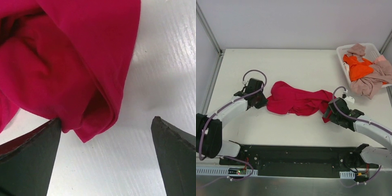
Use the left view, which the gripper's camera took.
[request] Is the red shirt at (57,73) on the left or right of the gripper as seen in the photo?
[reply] My answer: left.
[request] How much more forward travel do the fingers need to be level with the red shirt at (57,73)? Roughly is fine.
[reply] Roughly 3 cm.
